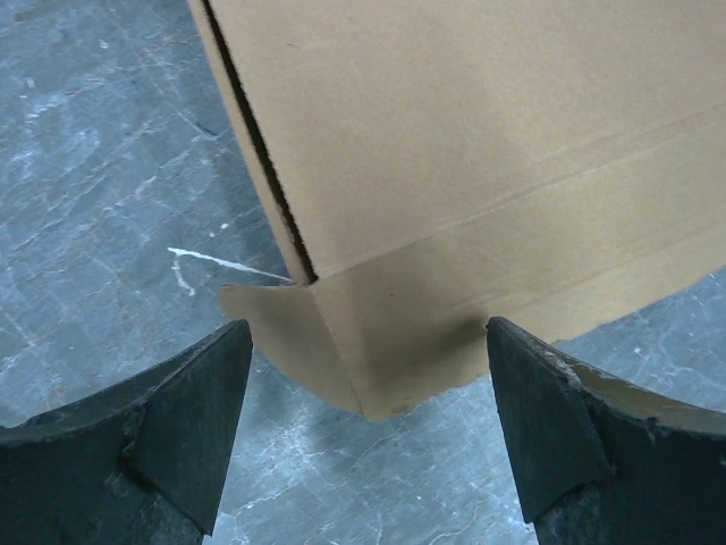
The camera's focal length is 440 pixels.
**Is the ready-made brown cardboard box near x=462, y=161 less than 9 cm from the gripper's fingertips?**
yes

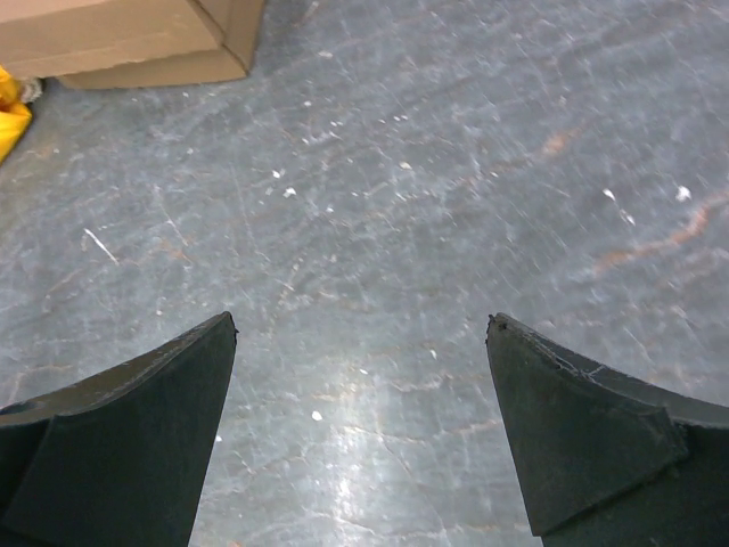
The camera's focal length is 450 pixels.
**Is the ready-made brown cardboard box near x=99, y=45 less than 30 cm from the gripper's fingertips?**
no

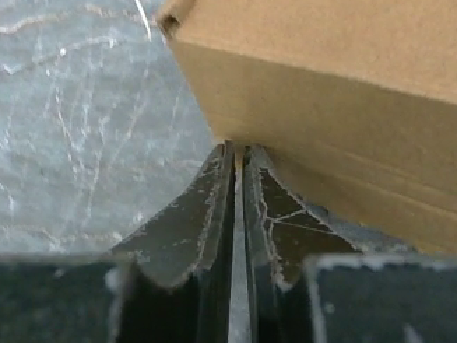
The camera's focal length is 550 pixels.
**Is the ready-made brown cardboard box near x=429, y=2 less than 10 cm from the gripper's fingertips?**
yes

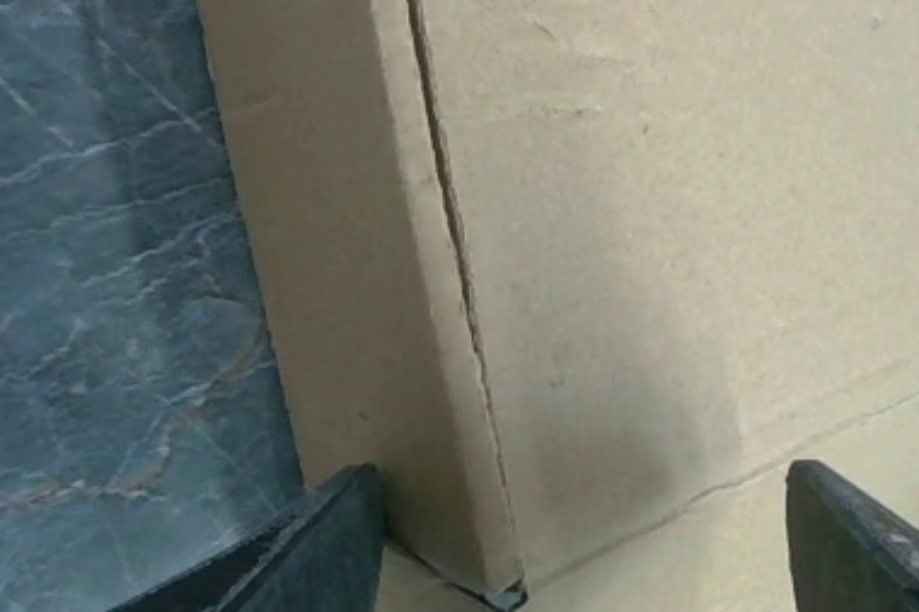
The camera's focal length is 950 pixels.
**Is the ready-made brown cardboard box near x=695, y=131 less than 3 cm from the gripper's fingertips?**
no

